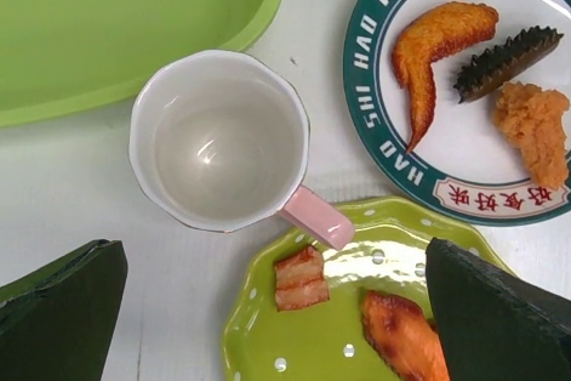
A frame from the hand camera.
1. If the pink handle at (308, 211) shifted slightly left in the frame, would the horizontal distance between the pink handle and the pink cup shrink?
yes
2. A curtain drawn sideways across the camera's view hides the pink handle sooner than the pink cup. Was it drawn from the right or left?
right
